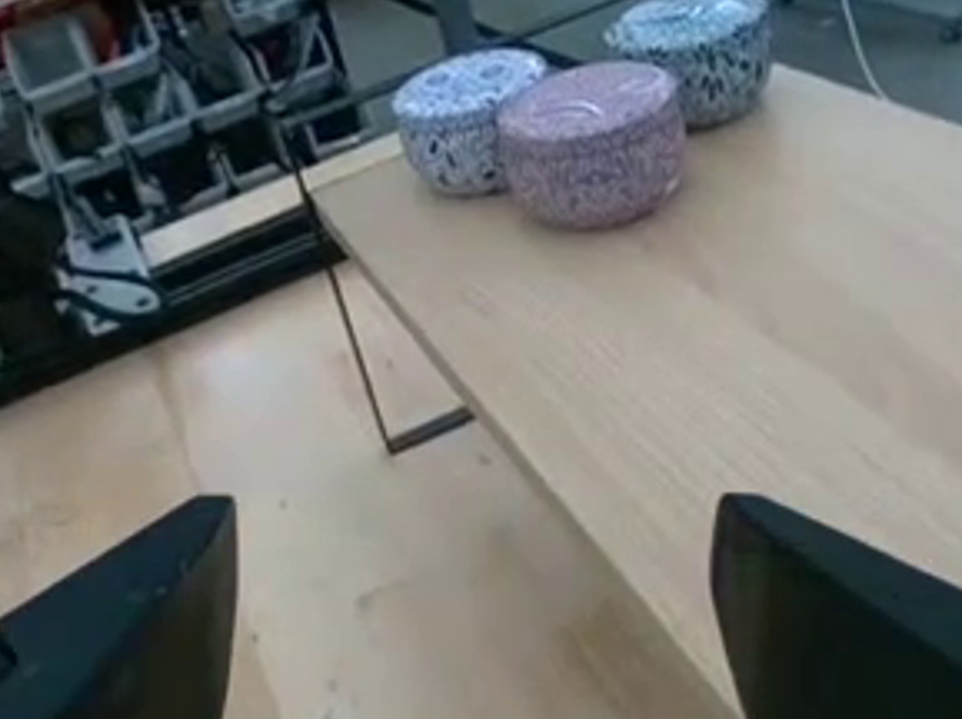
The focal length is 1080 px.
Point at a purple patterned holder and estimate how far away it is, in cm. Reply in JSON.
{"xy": [594, 131], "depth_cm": 34.8}
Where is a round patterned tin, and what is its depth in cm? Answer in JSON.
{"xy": [444, 108], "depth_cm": 40.5}
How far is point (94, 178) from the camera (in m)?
2.45
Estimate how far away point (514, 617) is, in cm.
43.4
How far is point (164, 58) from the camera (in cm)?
241.3
